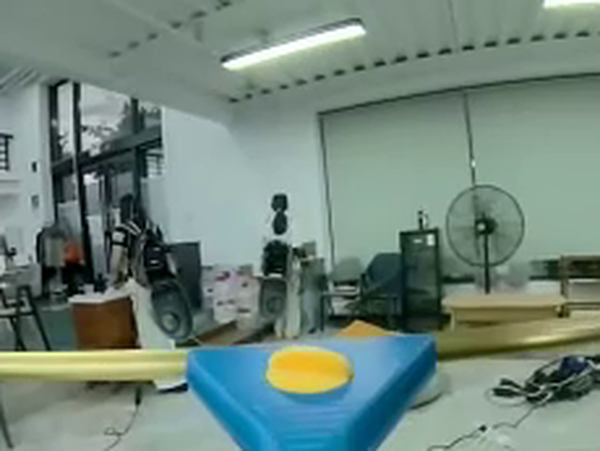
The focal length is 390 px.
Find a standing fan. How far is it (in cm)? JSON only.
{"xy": [483, 230], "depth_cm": 368.9}
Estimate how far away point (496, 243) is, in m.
3.689
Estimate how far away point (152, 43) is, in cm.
298.0
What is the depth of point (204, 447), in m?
2.049
